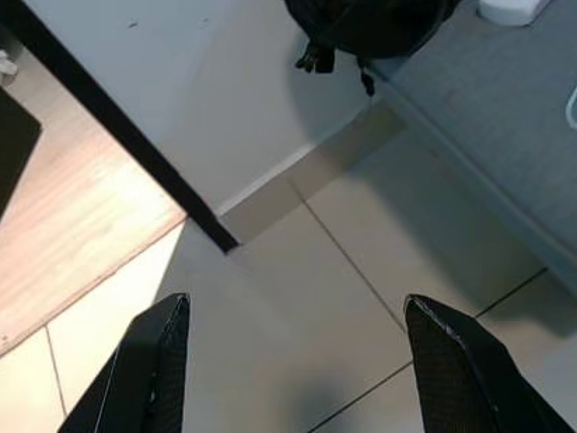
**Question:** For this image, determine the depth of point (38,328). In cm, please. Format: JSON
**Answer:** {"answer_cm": 117.9}

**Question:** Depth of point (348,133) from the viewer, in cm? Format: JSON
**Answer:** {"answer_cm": 102.1}

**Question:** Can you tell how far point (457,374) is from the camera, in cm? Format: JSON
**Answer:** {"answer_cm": 8.8}

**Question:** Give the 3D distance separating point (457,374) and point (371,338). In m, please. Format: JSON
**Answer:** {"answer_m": 0.810}

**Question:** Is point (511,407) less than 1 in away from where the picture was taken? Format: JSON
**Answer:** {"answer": false}

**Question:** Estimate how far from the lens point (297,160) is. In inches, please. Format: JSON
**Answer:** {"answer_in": 39.7}

